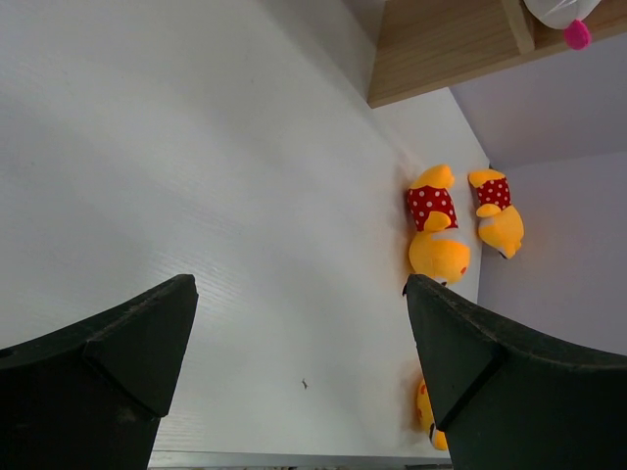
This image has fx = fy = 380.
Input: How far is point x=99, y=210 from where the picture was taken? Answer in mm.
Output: Its depth is about 266 mm.
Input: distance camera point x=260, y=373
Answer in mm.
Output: Looks like 372 mm.
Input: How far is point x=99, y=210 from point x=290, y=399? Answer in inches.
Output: About 10.4 in, straight-line.
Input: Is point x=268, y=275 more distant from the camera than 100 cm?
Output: no
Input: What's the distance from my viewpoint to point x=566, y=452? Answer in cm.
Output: Approximately 6.1 cm.
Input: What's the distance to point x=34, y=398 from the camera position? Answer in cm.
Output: It's roughly 6.5 cm from the lens.
